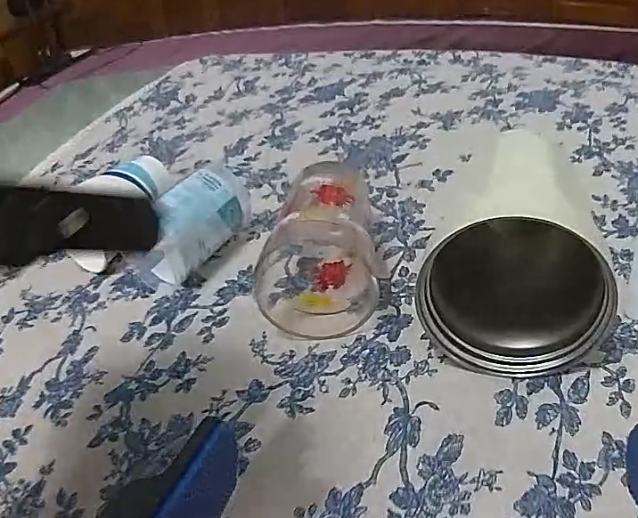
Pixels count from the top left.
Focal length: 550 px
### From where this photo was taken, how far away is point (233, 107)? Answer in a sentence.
Seen from the camera, point (233, 107) lies at a depth of 0.618 m.

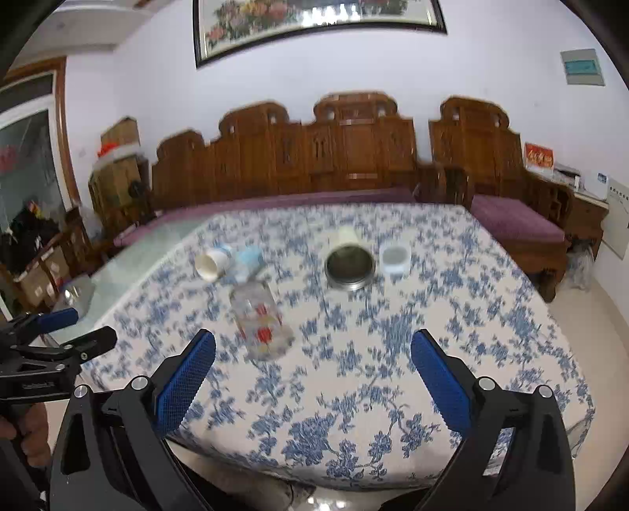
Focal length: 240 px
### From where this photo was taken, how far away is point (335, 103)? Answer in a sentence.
Seen from the camera, point (335, 103) lies at a depth of 1.260 m.

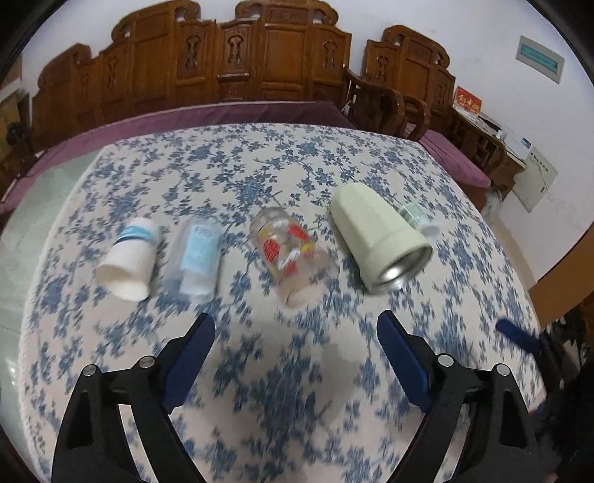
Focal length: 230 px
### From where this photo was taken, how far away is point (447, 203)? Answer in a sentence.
Seen from the camera, point (447, 203) lies at a depth of 0.441 m.

